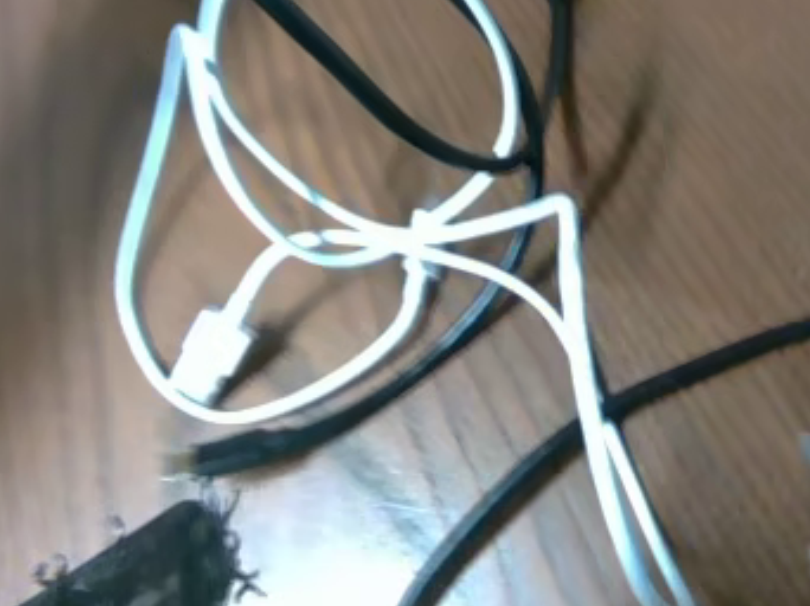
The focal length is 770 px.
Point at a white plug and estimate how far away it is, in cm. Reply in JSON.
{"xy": [219, 339], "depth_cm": 21.6}
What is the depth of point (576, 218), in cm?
20.8
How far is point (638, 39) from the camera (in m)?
0.23
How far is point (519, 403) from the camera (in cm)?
19.3
